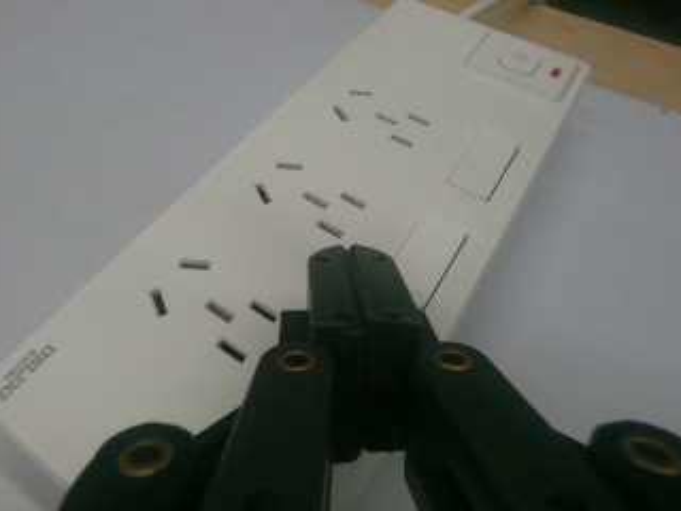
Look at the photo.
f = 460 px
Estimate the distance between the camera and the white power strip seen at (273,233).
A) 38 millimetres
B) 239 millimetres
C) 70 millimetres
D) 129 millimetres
D
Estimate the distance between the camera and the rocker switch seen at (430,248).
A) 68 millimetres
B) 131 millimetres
B
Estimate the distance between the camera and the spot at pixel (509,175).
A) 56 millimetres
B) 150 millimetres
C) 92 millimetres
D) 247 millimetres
B
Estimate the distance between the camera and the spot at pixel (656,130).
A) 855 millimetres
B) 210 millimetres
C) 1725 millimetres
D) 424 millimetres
B
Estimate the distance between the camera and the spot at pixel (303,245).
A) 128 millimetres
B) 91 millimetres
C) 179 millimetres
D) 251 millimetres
A
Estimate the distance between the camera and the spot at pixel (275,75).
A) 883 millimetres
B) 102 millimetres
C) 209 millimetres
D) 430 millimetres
C
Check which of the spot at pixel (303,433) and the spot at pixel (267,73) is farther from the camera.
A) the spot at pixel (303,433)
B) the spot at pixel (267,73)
B
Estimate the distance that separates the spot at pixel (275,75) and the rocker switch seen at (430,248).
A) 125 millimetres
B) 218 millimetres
A
